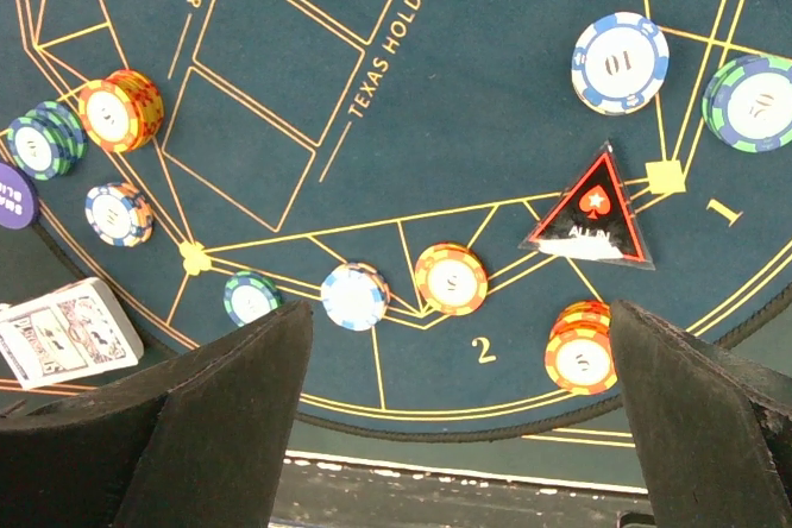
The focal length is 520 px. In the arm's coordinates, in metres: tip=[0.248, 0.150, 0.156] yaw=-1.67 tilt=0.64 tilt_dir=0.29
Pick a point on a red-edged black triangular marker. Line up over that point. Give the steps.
Red-edged black triangular marker: pixel (588, 230)
Where the gripper would land: (524, 245)
Error right in the image ≈ 0.032 m
Error up in the image ≈ 0.009 m
Image right, in the arm's axes = (cos(yaw), sin(yaw)) = (cos(-1.67), sin(-1.67)) = (-0.099, -0.995)
Image up, in the arm's axes = (-sin(yaw), cos(yaw)) = (0.995, -0.099)
Move = error right * image right + error up * image up = 0.032 * (-0.099, -0.995) + 0.009 * (0.995, -0.099) = (0.006, -0.033) m
Goal = tip + move = (0.248, 0.150) + (0.006, -0.033) = (0.254, 0.117) m
Distance to move = sqrt(0.006^2 + (-0.033)^2) = 0.034 m
Already lined up (within 0.02 m)? 0.034 >= 0.02, so no
